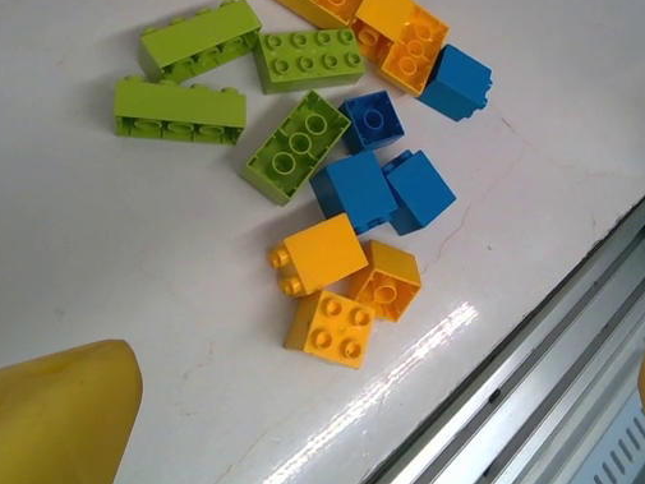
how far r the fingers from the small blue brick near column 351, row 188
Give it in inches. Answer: 7.6 inches in a straight line.
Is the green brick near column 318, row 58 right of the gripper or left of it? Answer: That's left.
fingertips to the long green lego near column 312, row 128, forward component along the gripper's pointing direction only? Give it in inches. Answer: Something like 8.6 inches.
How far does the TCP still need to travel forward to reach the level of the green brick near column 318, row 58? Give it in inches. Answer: Around 9.5 inches forward.
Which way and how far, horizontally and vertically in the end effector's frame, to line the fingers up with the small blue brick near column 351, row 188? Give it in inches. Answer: You'd move 0.7 inches to the left and 2.2 inches down.
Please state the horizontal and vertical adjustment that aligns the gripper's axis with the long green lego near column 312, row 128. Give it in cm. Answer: To center the long green lego near column 312, row 128 on the tool axis, the gripper moves 4.4 centimetres to the left and 3.3 centimetres down.
